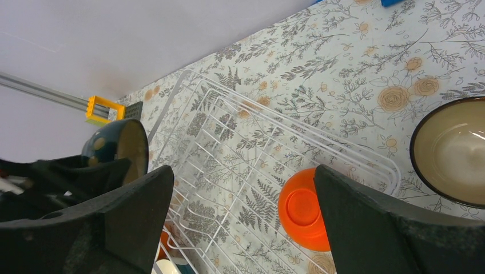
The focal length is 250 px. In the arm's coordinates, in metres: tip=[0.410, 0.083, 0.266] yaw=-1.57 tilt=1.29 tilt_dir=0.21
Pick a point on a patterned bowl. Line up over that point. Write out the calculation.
Patterned bowl: pixel (118, 142)
Spot straight below the gripper: (352, 203)
Error right in the picture ≈ -0.236 m
Error up in the picture ≈ 0.076 m
Picture right, in the arm's axes = (cos(yaw), sin(yaw)) = (cos(-1.57), sin(-1.57)) = (0.001, -1.000)
Picture up, in the arm's axes = (-sin(yaw), cos(yaw)) = (1.000, 0.001)
Move = error right × picture right + error up × picture up = -0.236 × (0.001, -1.000) + 0.076 × (1.000, 0.001) = (0.076, 0.236) m
Target = tip + move = (0.410, 0.083) + (0.076, 0.236) = (0.486, 0.319) m
Length of the move = √(0.076² + 0.236²) = 0.248 m
Lined up to begin with (within 0.02 m)? 0.248 ≥ 0.02, so no
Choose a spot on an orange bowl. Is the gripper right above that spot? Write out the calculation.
Orange bowl: pixel (298, 208)
Spot straight below the gripper: (352, 203)
Error right in the picture ≈ -0.047 m
Error up in the picture ≈ -0.009 m
Picture right, in the arm's axes = (cos(yaw), sin(yaw)) = (cos(-1.57), sin(-1.57)) = (0.001, -1.000)
Picture up, in the arm's axes = (-sin(yaw), cos(yaw)) = (1.000, 0.001)
Move = error right × picture right + error up × picture up = -0.047 × (0.001, -1.000) + (-0.009) × (1.000, 0.001) = (-0.009, 0.047) m
Target = tip + move = (0.410, 0.083) + (-0.009, 0.047) = (0.401, 0.130) m
Length of the move = √((-0.009)² + 0.047²) = 0.048 m
Lined up (within 0.02 m)? 0.048 ≥ 0.02, so no
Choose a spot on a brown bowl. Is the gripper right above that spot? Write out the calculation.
Brown bowl: pixel (446, 146)
Spot straight below the gripper: (352, 203)
Error right in the picture ≈ 0.120 m
Error up in the picture ≈ 0.058 m
Picture right, in the arm's axes = (cos(yaw), sin(yaw)) = (cos(-1.57), sin(-1.57)) = (0.001, -1.000)
Picture up, in the arm's axes = (-sin(yaw), cos(yaw)) = (1.000, 0.001)
Move = error right × picture right + error up × picture up = 0.120 × (0.001, -1.000) + 0.058 × (1.000, 0.001) = (0.058, -0.120) m
Target = tip + move = (0.410, 0.083) + (0.058, -0.120) = (0.468, -0.037) m
Length of the move = √(0.058² + (-0.120)²) = 0.133 m
Lined up (within 0.02 m)? 0.133 ≥ 0.02, so no
